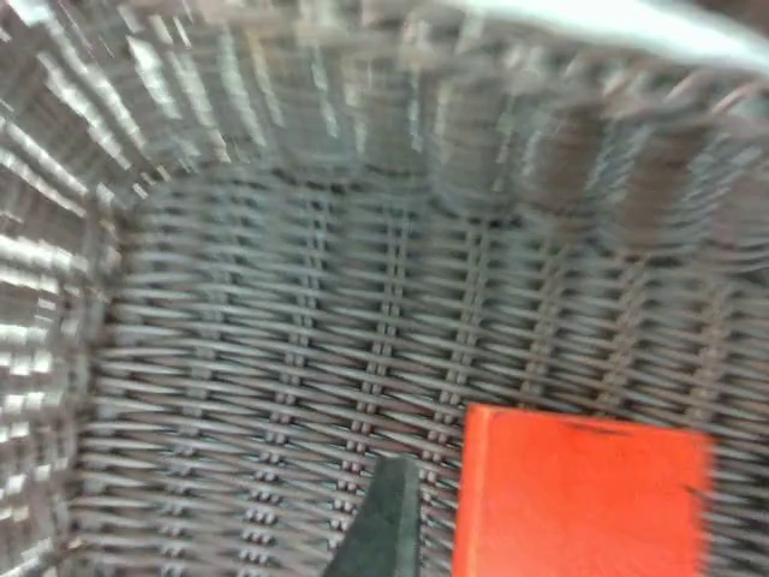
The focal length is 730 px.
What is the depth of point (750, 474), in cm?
19.5
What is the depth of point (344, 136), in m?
0.19
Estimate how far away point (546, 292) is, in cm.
20.0
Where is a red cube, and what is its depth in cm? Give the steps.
Pixel: (582, 493)
Endpoints: (461, 490), (703, 514)
Size in pixels = √((703 − 461)² + (514 − 490)²) = 243 px
Actual size ≈ 4.9 cm
Depth = focal length × actual size / size in pixels = 730 × 4.9 / 243 = 14.7 cm
